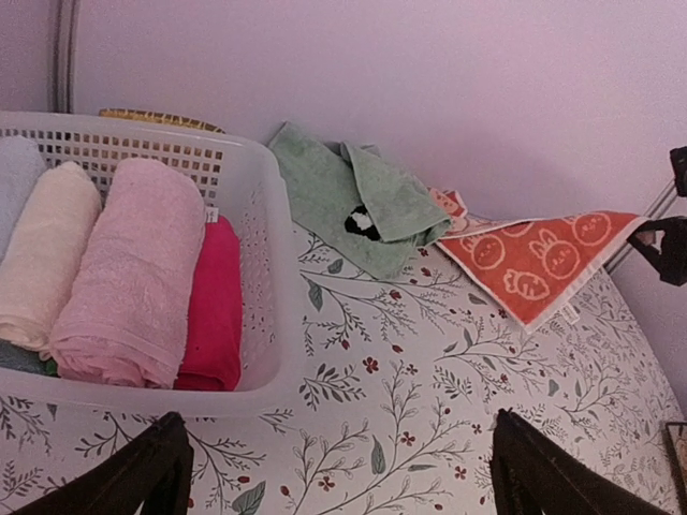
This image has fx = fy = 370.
Q1. Pixel (478, 386) is how far from the camera? (Unit: cm)
A1. 36.0cm.

Q2. For pixel (252, 234) and pixel (568, 383), whose distance to the camera is larger?
A2. Pixel (568, 383).

Q3. How much is the distance from pixel (103, 457) to pixel (219, 437)? (Unit: cm)
A3. 8.9cm.

Q4. So how far is pixel (300, 312) from pixel (478, 386)? (Unit: cm)
A4. 24.9cm.

Q5. Estimate the distance between the camera and pixel (219, 437). (Unit: cm)
A5. 23.8cm.

Q6. depth from camera for pixel (103, 457)
(Unit: cm)
A6. 19.0cm.

Q7. What's the distance to pixel (300, 312) from the camera position? (Unit: cm)
A7. 22.0cm.

Q8. Say how far pixel (252, 234) is from pixel (568, 383). (Unit: cm)
A8. 44.7cm.

